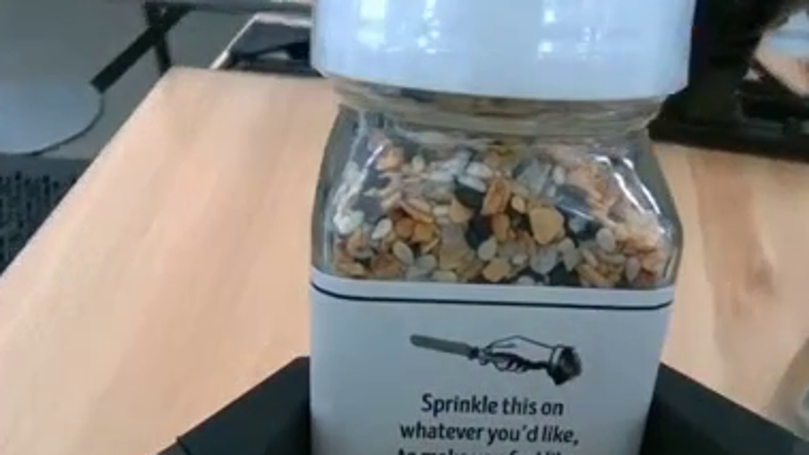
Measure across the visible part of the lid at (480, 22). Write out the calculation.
Real span ~ 3.8 cm
Opposite edges: (314, 12), (687, 36)
Span in the image = sqrt((687 - 314)**2 + (36 - 12)**2) = 374 px
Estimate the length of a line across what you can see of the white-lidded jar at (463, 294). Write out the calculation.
Real span ~ 3.9 cm
Opposite edges: (312, 294), (671, 294)
Span in the image = 671 - 312 = 359 px
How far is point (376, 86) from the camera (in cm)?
7.0
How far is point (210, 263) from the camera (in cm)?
21.6
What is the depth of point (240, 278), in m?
0.212
